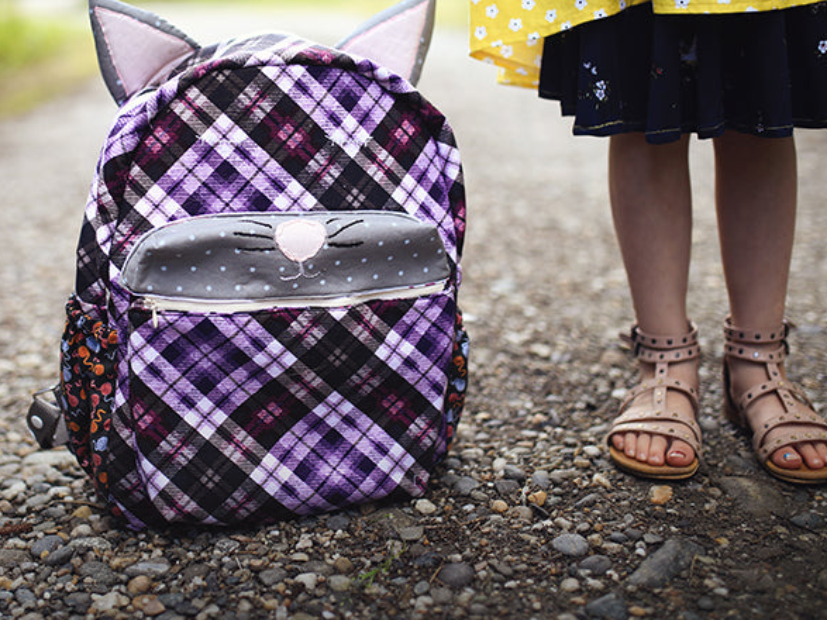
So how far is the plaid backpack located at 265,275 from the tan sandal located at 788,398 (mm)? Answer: 445
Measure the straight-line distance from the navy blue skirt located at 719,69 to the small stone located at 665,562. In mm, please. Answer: 359
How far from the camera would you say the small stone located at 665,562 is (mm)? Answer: 773
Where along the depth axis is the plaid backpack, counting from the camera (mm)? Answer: 782
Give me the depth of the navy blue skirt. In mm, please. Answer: 813
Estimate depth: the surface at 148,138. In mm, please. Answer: 791
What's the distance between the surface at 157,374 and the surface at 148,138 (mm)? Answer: 169
